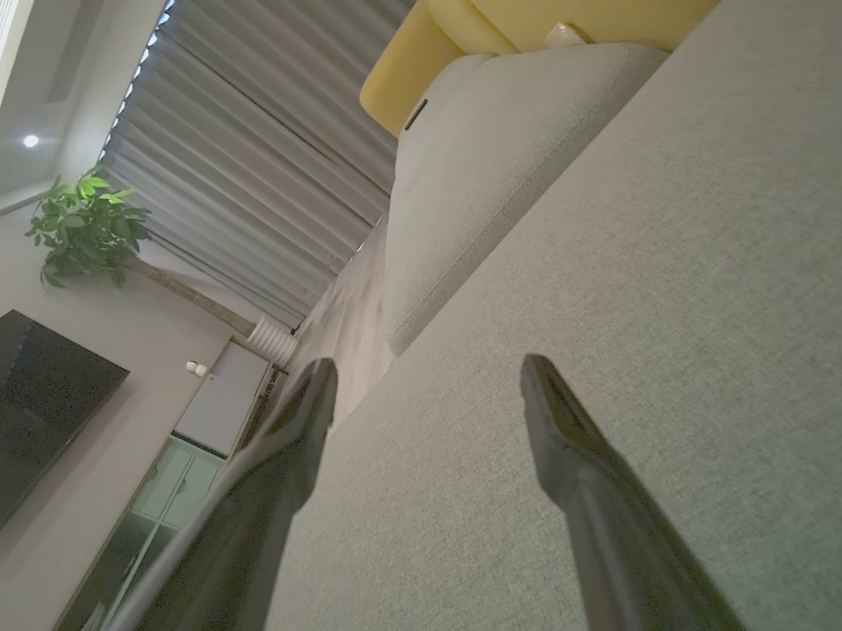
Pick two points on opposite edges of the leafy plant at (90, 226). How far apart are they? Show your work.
Physical size ~ 78.4 cm
Edges: (57, 286), (111, 188)
Apparent size = sqrt((111 - 57)**2 + (286 - 188)**2) = 112 px
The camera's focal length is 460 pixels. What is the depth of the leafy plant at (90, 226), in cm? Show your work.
Distance = focal length * physical size / apparent size = 460 * 78.4 / 112 = 322.0 cm
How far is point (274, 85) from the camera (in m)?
3.421
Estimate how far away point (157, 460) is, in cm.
227.0
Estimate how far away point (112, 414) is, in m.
2.687
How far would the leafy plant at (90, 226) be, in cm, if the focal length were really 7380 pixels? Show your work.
Distance = focal length * physical size / apparent size = 7380 * 78.4 / 112 = 5166.0 cm
